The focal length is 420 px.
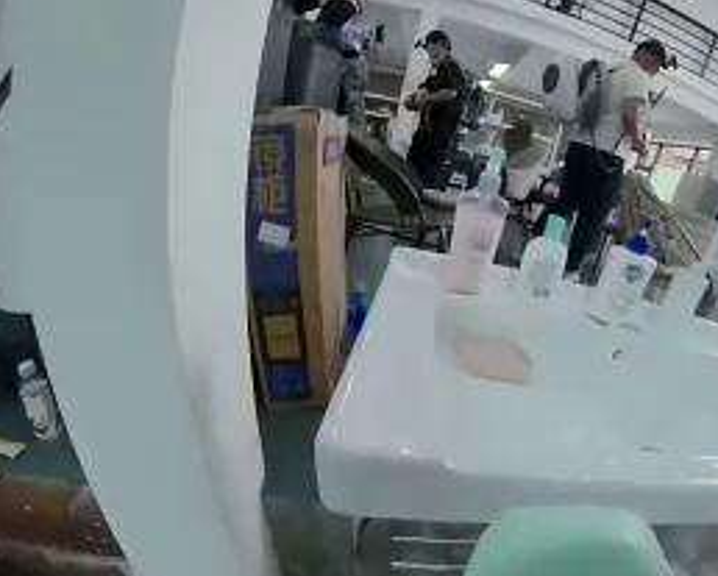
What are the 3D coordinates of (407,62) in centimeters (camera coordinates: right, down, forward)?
(34.4, -238.7, 467.4)

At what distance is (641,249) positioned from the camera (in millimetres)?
550

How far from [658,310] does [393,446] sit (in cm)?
57.3

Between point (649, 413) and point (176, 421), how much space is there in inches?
28.90

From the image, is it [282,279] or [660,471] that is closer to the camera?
[660,471]

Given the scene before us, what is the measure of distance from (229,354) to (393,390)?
47.6 centimetres

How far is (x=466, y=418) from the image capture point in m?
0.39

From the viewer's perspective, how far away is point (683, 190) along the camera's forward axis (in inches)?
202.21

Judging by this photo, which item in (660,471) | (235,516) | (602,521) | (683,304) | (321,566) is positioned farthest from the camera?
(321,566)

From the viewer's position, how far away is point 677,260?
1158 mm

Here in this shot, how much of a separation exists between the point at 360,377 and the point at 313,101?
5.912 feet

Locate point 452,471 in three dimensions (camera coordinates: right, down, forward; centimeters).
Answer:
(5.1, 11.0, 24.0)

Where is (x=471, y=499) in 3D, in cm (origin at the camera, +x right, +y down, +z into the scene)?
(6.4, 13.2, 24.1)

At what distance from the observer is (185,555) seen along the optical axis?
69.7 centimetres

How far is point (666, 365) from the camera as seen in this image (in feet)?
1.83

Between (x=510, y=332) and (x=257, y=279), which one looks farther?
(x=257, y=279)

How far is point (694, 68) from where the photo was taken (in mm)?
4964

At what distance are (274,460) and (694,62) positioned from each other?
725.9 cm

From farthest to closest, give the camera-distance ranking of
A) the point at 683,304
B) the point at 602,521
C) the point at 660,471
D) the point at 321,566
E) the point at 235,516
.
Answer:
the point at 321,566 > the point at 235,516 > the point at 683,304 > the point at 660,471 > the point at 602,521

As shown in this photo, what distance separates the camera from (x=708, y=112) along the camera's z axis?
5.04m

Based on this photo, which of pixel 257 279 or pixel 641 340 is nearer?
pixel 641 340

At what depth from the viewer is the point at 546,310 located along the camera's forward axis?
1.980 ft

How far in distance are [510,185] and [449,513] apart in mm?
1942
